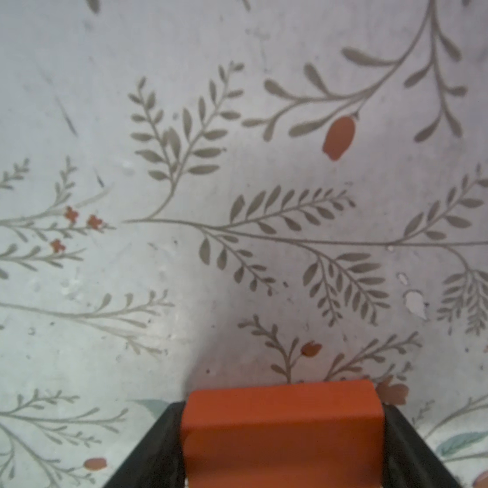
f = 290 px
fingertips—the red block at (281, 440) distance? The gap from the gripper tips to the red block at (281, 440) is around 10 mm.
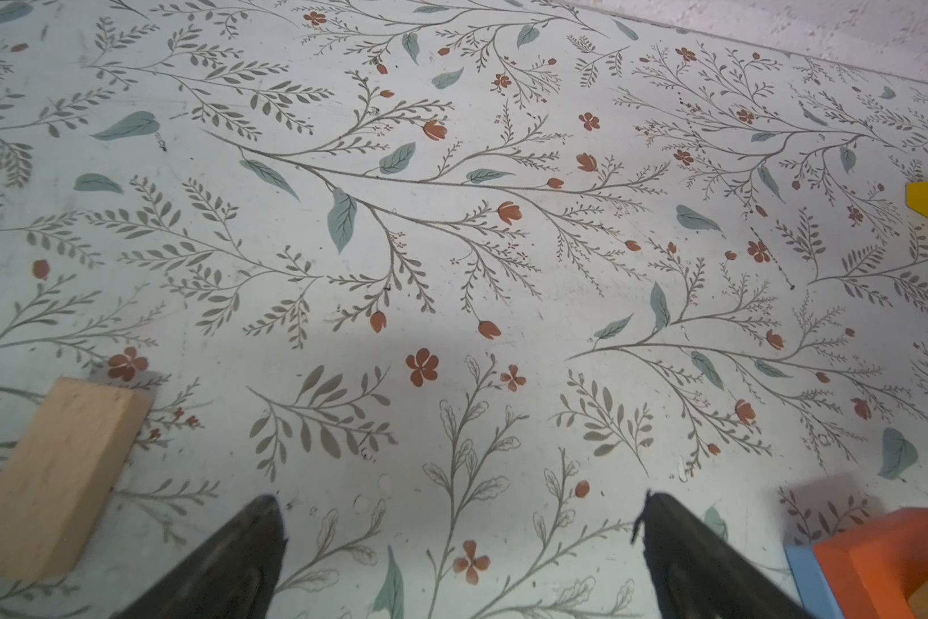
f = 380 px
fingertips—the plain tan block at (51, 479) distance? The gap from the gripper tips to the plain tan block at (51, 479) is around 151 mm.
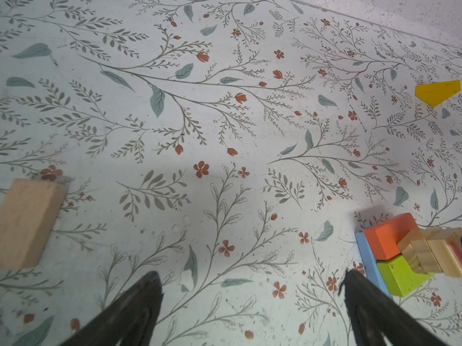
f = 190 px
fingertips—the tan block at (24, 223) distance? The gap from the gripper tips to the tan block at (24, 223) is around 177 mm.
